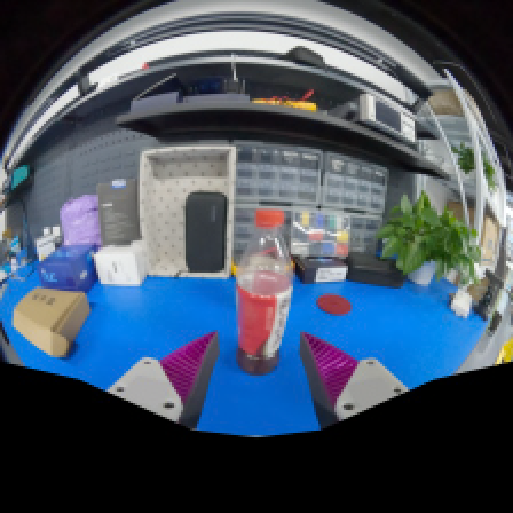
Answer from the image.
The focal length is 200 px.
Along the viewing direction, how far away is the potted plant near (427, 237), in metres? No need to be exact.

approx. 0.40 m

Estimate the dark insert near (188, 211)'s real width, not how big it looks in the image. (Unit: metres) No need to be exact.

approx. 0.10 m

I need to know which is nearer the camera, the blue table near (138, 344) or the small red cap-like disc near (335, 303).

the blue table

